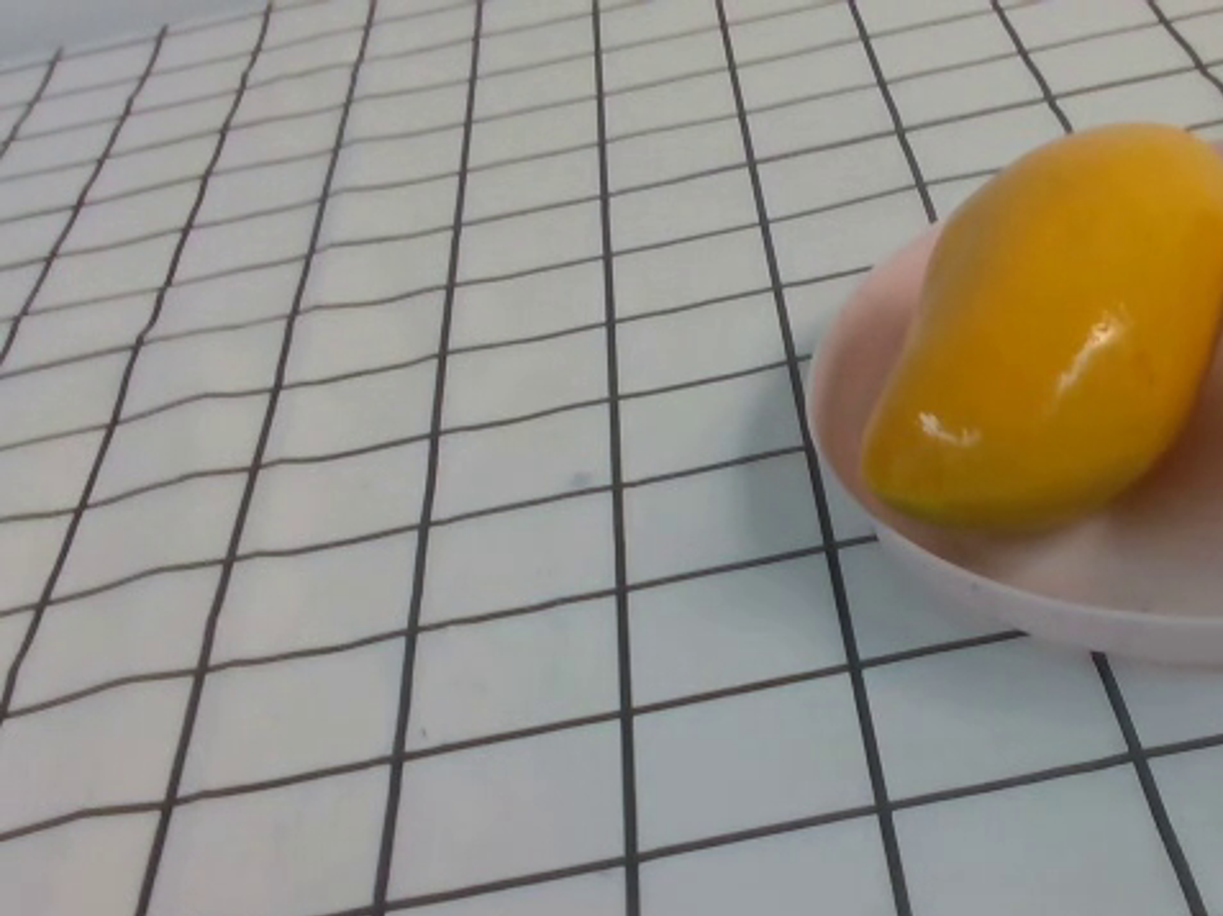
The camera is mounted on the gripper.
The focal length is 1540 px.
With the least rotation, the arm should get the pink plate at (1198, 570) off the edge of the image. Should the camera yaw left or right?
left
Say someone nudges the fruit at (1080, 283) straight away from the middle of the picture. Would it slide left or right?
right
